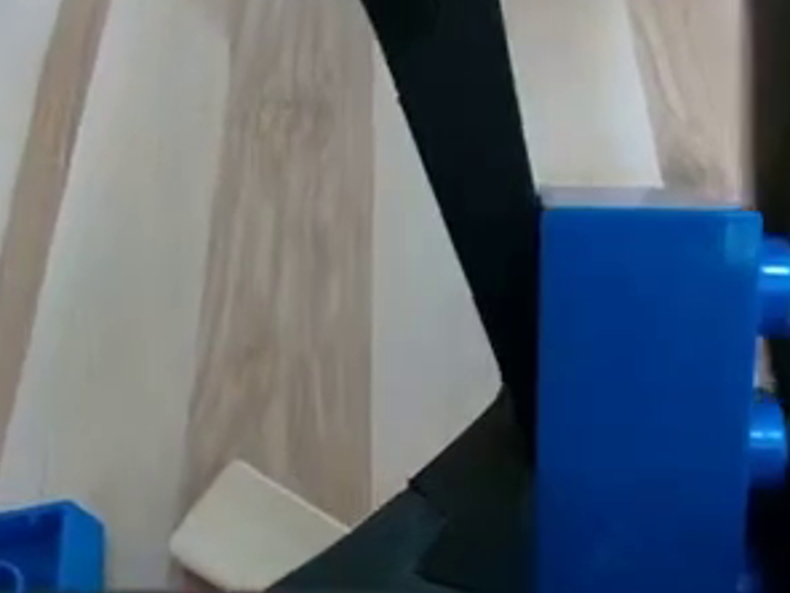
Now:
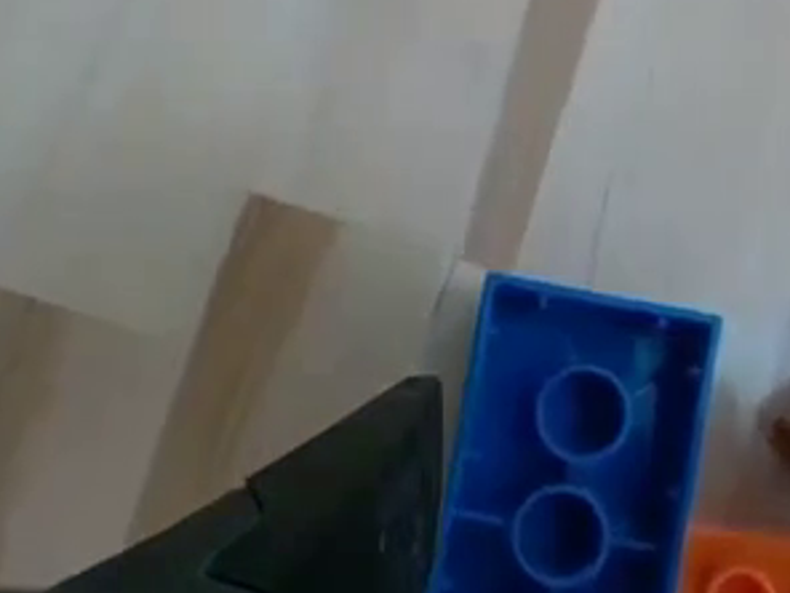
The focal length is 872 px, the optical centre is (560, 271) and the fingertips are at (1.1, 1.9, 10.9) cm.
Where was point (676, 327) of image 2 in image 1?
[44, 517]
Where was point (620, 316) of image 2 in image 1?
[10, 524]
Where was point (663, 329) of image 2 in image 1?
[43, 518]
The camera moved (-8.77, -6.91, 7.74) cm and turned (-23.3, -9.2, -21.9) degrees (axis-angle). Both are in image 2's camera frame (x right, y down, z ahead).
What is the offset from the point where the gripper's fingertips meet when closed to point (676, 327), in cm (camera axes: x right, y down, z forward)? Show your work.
Same point in image 1: (44, 517)
Lens distortion: small
With the camera's turn undone = (44, 517) rotated by (23.3, 9.2, 21.9) degrees = (227, -12)
Disparity in x = 227 - 676 = -449 px
Pixels from centre = 227 - 560 = -333 px
Depth = (focal length * move right - pixels from centre * move ahead) / disparity = (872 * (-8.77) - (-333) * 7.74) / (-449) = (-7647.44 - (-2577.42)) / (-449) = -5070.02 / (-449) = 11.3 cm
Right of the camera = (x - centre x) * depth / focal length = (676 - 560) * 11.3 / 872 = 1.5 cm
Down from the camera = (y - centre y) * depth / focal length = (327 - 271) * 11.3 / 872 = 0.7 cm
From the fingertips = (right, down, depth) - fingertips = (1.5, 0.7, 11.3) - (1.1, 1.9, 10.9) = (0.4, -1.2, 0.4) cm
Between the fingers? maybe
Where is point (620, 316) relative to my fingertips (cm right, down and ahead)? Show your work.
Same point in image 1: (10, 524)
Lens distortion: small
With the camera's turn undone = (10, 524) rotated by (23.3, 9.2, 21.9) degrees = (198, -18)
Disparity in x = 198 - 620 = -422 px
Pixels from centre = 198 - 560 = -362 px
Depth = (focal length * move right - pixels from centre * move ahead) / disparity = (872 * (-8.77) - (-362) * 7.74) / (-422) = (-7647.44 - (-2801.88)) / (-422) = -4845.56 / (-422) = 11.5 cm
Right of the camera = (x - centre x) * depth / focal length = (620 - 560) * 11.5 / 872 = 0.8 cm
Down from the camera = (y - centre y) * depth / focal length = (316 - 271) * 11.5 / 872 = 0.6 cm
From the fingertips = (right, down, depth) - fingertips = (0.8, 0.6, 11.5) - (1.1, 1.9, 10.9) = (-0.3, -1.3, 0.6) cm
Between the fingers? maybe
